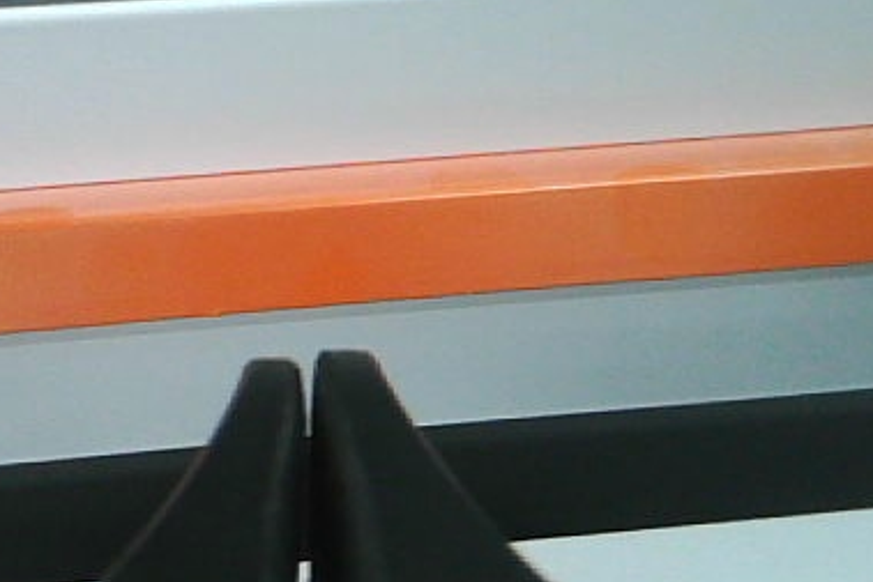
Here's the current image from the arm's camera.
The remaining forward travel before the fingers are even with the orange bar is 3.8 inches.
